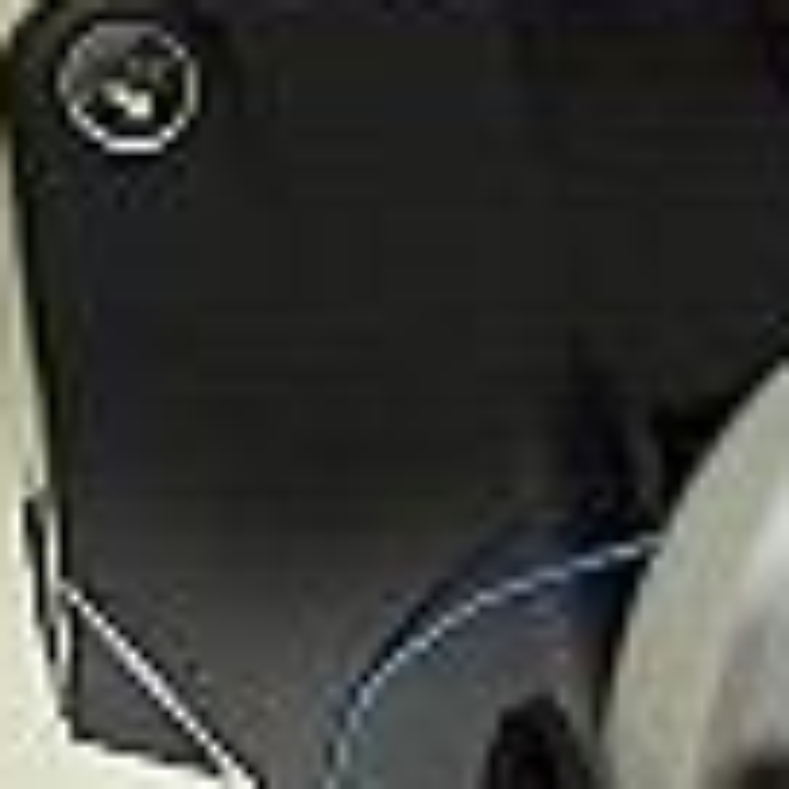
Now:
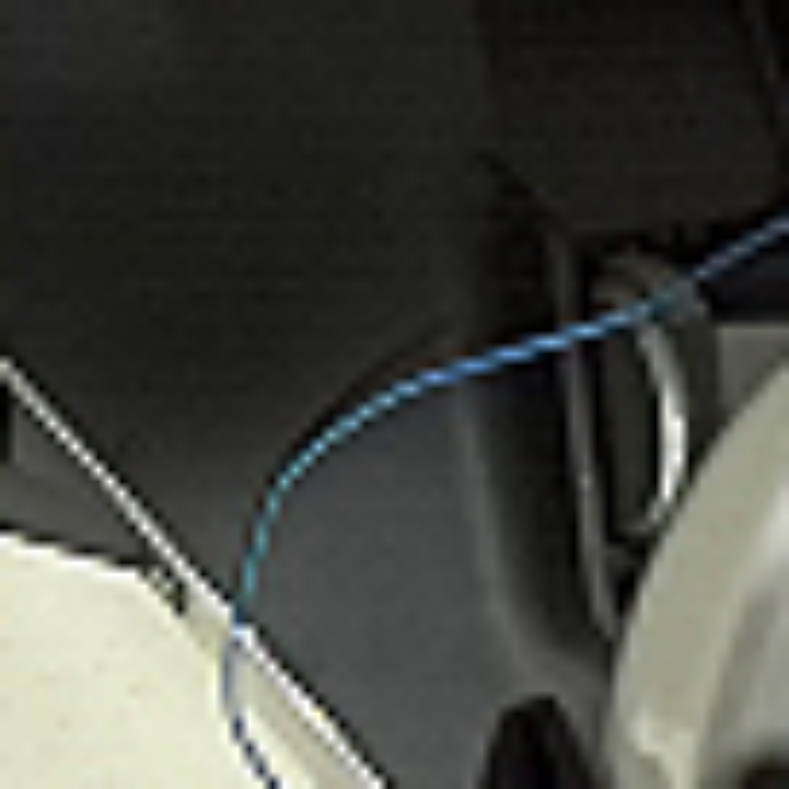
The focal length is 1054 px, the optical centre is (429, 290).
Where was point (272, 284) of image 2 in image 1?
[345, 487]
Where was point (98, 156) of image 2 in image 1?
[165, 365]
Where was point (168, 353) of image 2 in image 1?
[240, 568]
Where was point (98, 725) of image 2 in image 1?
out of view
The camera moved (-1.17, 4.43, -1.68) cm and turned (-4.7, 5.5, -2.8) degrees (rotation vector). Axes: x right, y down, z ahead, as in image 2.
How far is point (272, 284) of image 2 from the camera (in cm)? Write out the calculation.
Match in image 1: (345, 487)
Lens distortion: small
Corrected for the turn = (345, 487) rotated by (4.7, -5.5, 2.8) degrees = (236, 394)
Disparity in y = 394 - 284 = 110 px
Pixels from centre = 394 - 290 = 104 px
Depth = (focal length * move down - pixels from centre * move ahead) / disparity = (1054 * 4.43 - 104 * (-1.68)) / 110 = (4669.22 - (-174.72)) / 110 = 4843.94 / 110 = 44.0 cm
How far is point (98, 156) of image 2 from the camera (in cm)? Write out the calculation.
Match in image 1: (165, 365)
Lens distortion: small
Corrected for the turn = (165, 365) rotated by (4.7, -5.5, 2.8) degrees = (54, 263)
Disparity in y = 263 - 156 = 107 px
Pixels from centre = 263 - 290 = -27 px
Depth = (focal length * move down - pixels from centre * move ahead) / disparity = (1054 * 4.43 - (-27) * (-1.68)) / 107 = (4669.22 - 45.36) / 107 = 4623.86 / 107 = 43.2 cm
